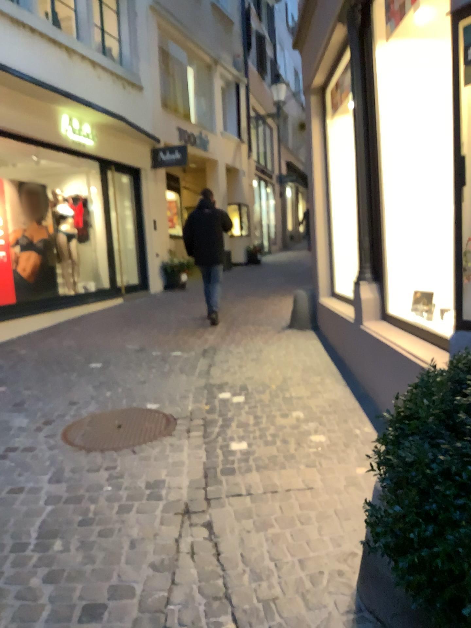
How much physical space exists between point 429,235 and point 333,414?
4.60 ft

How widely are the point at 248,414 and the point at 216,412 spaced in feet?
0.79

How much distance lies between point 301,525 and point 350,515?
0.72ft

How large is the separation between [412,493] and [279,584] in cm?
118

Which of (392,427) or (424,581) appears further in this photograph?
(392,427)

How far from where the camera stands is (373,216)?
12.2ft

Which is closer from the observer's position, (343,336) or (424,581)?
(424,581)

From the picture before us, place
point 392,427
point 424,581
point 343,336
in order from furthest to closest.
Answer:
point 343,336, point 392,427, point 424,581

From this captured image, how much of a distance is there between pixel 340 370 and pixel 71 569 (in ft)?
9.18

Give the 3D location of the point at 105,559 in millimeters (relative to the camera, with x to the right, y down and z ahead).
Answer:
(-509, 996, 2074)

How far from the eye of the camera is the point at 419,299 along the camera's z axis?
354 cm

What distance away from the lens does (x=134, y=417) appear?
3.61 metres

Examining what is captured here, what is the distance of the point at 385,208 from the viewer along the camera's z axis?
3.71m

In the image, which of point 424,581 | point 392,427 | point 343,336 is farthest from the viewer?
point 343,336

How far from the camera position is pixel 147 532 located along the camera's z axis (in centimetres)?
225

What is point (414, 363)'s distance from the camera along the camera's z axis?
2.83 metres

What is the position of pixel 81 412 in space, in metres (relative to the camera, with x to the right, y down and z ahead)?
(-1.09, 0.74, 3.72)

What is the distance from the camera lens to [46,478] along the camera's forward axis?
2.77 meters

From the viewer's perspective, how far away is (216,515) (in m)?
2.37

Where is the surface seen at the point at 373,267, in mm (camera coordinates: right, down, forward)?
(993, -285, 3768)

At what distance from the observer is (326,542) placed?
2.09 metres

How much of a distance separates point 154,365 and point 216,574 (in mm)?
2964
